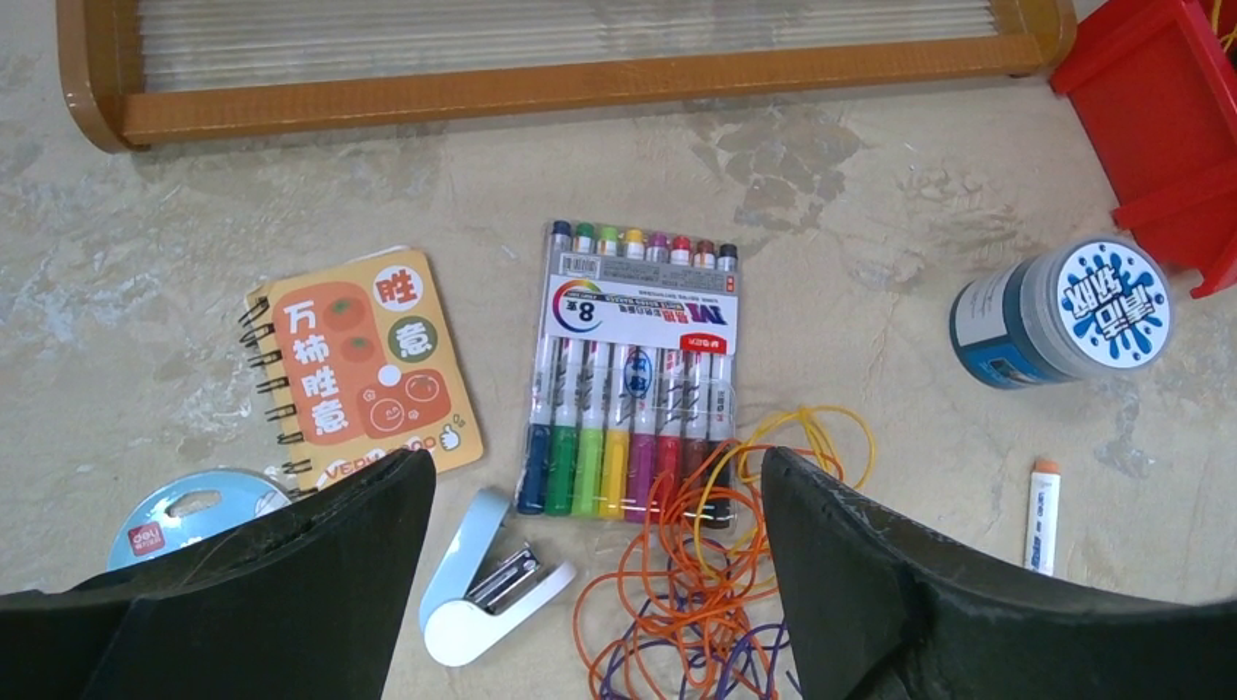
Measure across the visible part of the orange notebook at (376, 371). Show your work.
Actual size ~ 8.2 cm
Opposite edges: (269, 401), (454, 350)
Size in the image = sqrt((454 - 269)**2 + (401 - 350)**2) = 192 px
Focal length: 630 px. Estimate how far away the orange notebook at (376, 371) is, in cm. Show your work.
Distance = focal length * actual size / size in the image = 630 * 8.2 / 192 = 26.9 cm
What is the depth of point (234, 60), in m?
0.30
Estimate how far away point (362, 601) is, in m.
0.11
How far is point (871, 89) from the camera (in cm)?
35.8
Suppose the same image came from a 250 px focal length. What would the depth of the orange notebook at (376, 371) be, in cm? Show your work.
Distance = focal length * actual size / size in the image = 250 * 8.2 / 192 = 10.7 cm
